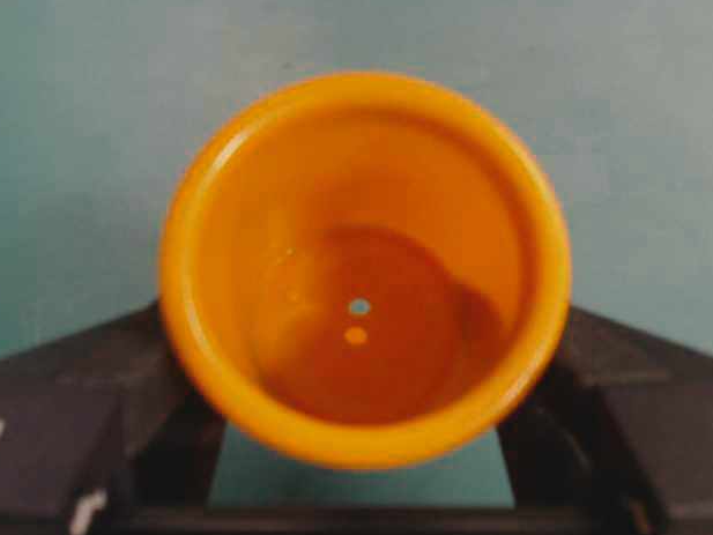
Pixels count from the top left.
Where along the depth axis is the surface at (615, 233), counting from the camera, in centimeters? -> Its depth is about 21.5 centimeters.
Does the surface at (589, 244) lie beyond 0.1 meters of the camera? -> Yep.
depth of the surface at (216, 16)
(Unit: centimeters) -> Maybe 23.8 centimeters.
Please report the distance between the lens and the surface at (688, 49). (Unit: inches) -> About 9.4 inches.
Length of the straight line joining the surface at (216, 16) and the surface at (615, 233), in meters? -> About 0.143 meters apart.
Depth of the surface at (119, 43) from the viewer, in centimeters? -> Roughly 23.5 centimeters.
